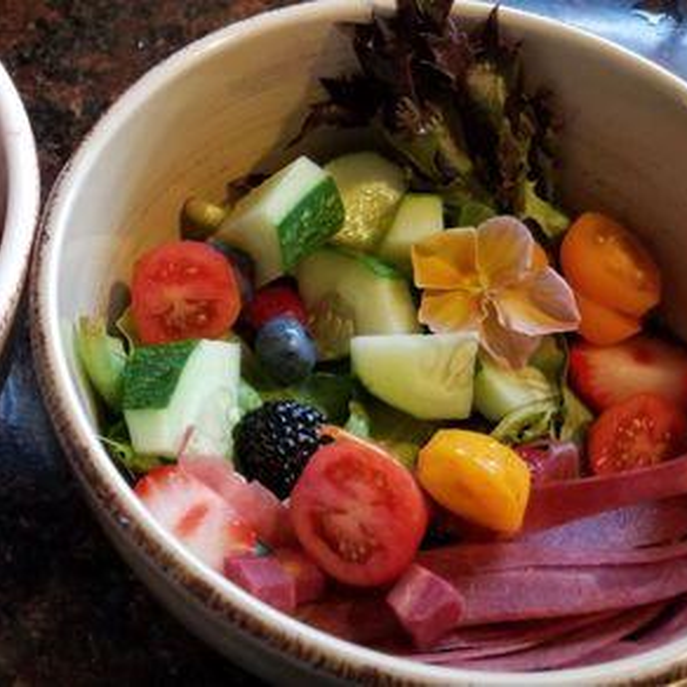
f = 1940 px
The physical width of the halved cherry tomato near (x=358, y=514) comes out to 1.0 in.
In the real world, the longest dimension of the sliced cucumber near (x=419, y=372) is about 1.0 in.
Along its longest axis, the orange cherry tomato near (x=610, y=264) measures 1.0 in.
